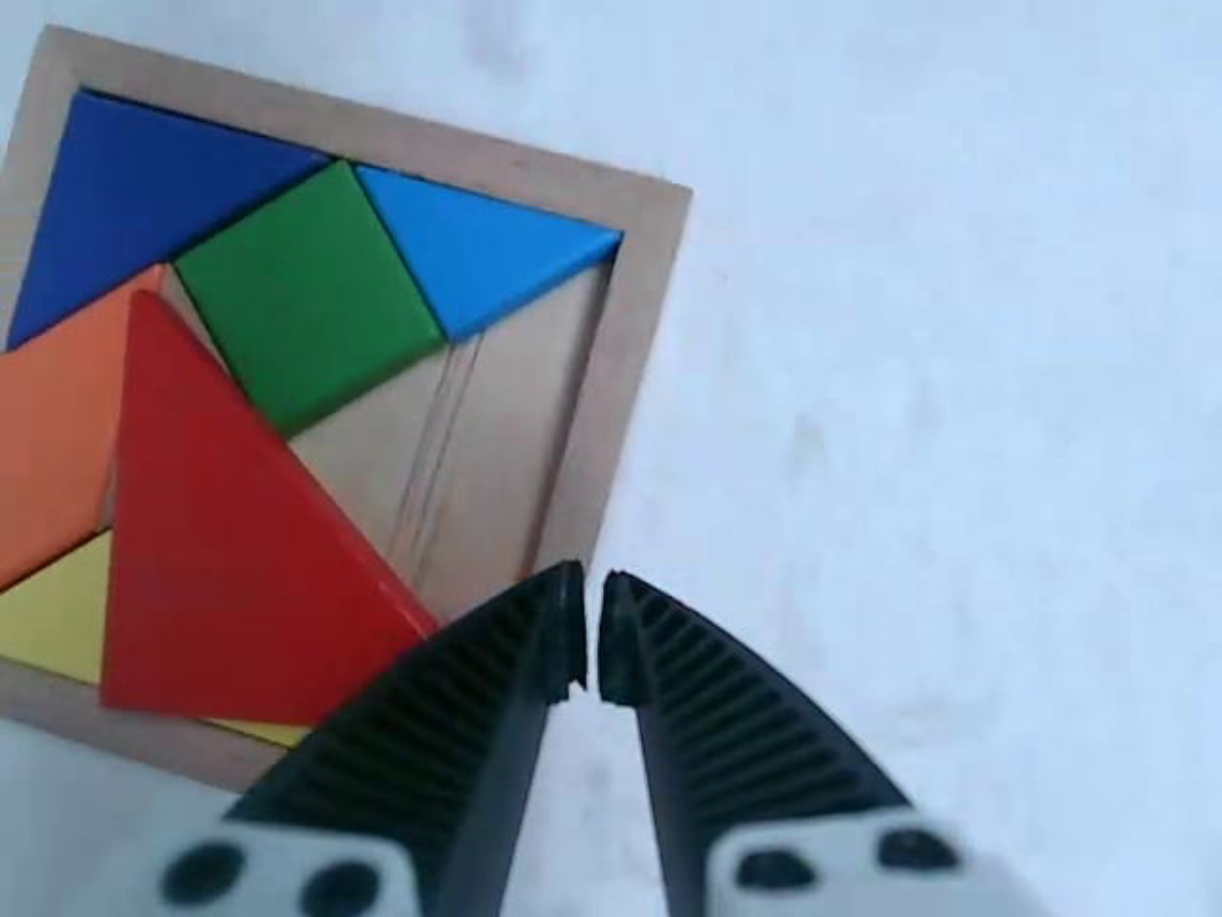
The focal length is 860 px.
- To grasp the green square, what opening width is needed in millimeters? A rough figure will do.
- The green square: about 37 millimeters.
